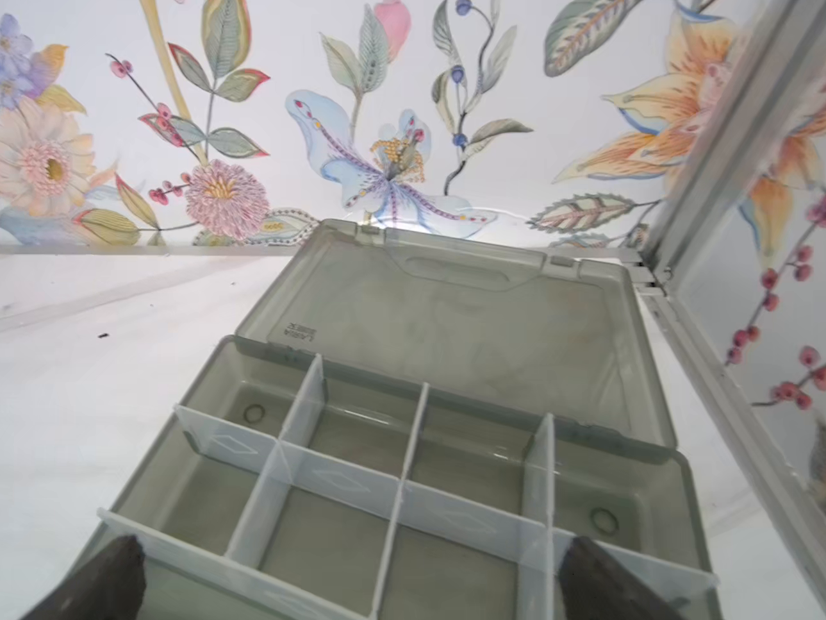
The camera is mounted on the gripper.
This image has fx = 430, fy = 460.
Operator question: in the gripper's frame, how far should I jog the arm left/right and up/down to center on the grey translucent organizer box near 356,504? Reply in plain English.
Shift 0.2 cm right and 12.7 cm down.
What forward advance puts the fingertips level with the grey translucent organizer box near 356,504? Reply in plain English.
About 13.3 cm along the axis.
